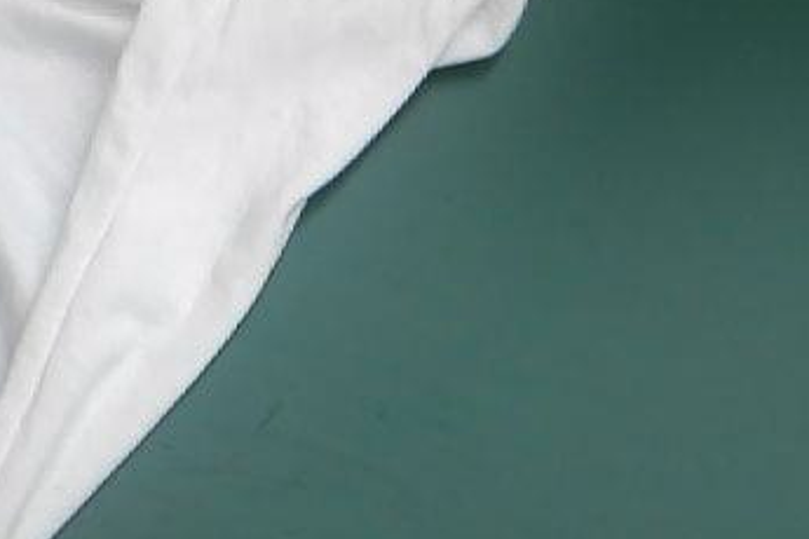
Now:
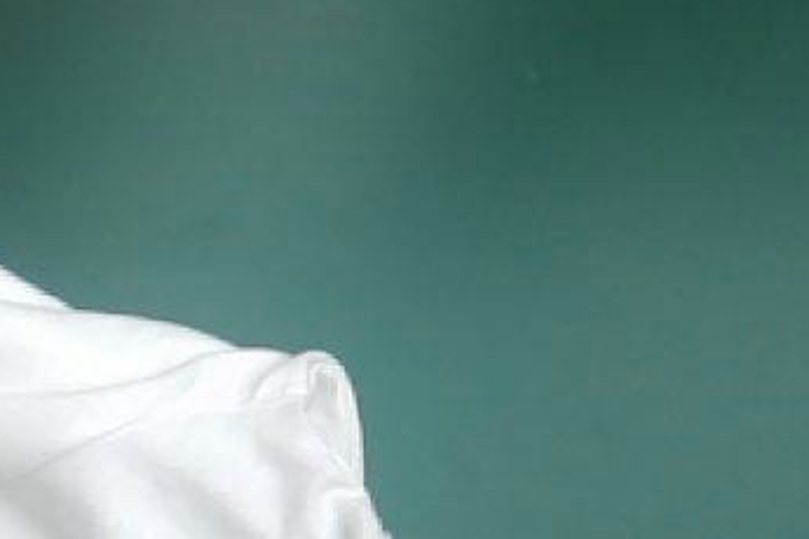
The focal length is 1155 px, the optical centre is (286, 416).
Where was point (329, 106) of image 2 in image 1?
out of view
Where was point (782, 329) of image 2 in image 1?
out of view
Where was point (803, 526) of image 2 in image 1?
out of view
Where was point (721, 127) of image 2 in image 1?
out of view
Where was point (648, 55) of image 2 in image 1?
out of view
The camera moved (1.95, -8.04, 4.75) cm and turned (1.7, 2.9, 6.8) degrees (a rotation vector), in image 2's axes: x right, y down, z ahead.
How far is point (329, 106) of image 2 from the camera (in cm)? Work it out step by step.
Match in image 1: out of view, so can't triangulate
Depth by eye ~ 40.5 cm
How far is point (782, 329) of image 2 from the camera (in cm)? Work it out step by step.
Match in image 1: out of view, so can't triangulate
Depth by eye ~ 41.1 cm
